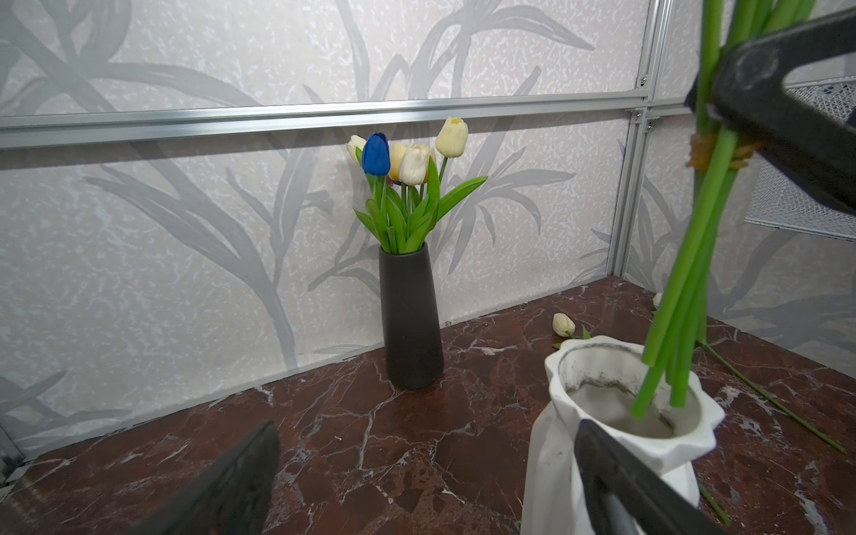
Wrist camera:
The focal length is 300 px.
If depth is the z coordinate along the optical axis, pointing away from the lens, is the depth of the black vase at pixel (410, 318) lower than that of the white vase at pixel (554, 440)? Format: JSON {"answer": "no"}
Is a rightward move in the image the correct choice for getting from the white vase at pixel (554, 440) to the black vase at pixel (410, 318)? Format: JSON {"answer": "no"}
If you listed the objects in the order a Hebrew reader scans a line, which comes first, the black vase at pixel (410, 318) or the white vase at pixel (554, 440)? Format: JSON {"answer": "the white vase"}
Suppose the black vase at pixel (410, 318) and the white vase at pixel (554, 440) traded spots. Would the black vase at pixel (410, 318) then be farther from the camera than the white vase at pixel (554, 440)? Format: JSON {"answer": "no"}
